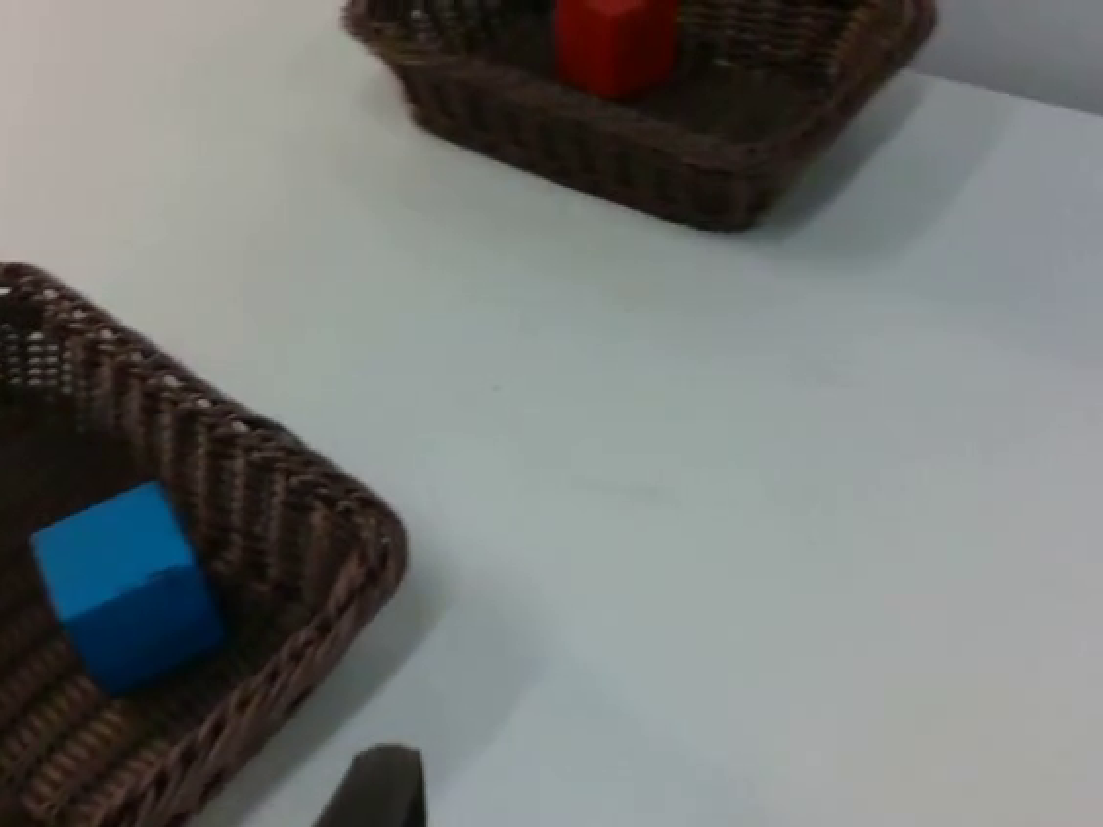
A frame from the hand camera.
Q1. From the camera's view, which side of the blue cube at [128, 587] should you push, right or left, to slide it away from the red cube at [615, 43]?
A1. Right

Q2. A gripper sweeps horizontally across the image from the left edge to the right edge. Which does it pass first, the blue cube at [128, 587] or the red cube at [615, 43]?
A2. The blue cube

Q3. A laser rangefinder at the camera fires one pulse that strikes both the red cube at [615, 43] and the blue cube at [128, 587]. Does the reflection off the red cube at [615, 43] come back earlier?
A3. No

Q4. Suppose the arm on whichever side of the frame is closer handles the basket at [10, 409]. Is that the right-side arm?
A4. No

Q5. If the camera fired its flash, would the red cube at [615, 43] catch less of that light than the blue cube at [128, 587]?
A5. Yes

